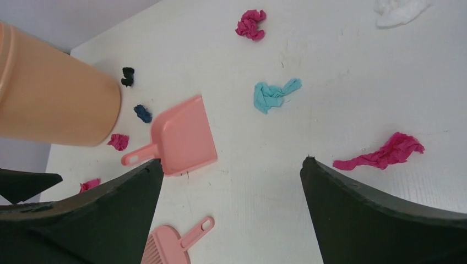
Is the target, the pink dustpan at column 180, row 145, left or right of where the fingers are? left
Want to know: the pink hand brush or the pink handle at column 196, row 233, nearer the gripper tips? the pink handle
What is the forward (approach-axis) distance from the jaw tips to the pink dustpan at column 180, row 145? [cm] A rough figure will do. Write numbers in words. twenty-one centimetres
